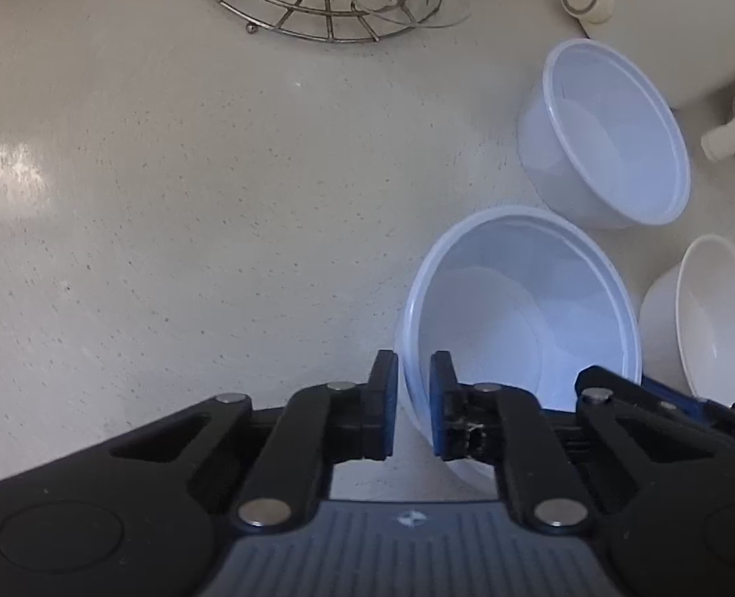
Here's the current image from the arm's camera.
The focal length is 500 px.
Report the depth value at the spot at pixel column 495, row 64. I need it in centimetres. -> 27.7 cm
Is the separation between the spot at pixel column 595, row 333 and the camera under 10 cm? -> no
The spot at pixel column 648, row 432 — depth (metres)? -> 0.084 m
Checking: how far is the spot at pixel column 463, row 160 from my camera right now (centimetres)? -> 25.2 cm
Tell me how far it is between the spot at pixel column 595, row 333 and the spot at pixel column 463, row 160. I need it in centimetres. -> 11.1 cm
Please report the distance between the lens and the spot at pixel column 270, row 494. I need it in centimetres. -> 6.8 cm
